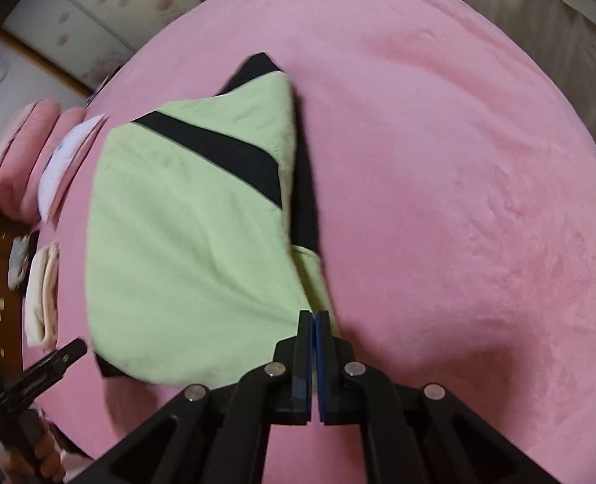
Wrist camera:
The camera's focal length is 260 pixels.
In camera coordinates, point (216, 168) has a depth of 185 millimeters.
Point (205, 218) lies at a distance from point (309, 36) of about 252 millimeters.
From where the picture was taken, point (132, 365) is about 170 millimeters away.
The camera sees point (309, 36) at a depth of 238 millimeters.
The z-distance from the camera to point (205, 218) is 176 millimeters.
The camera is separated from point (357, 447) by 107 millimeters.
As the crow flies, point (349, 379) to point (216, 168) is 169 millimeters.
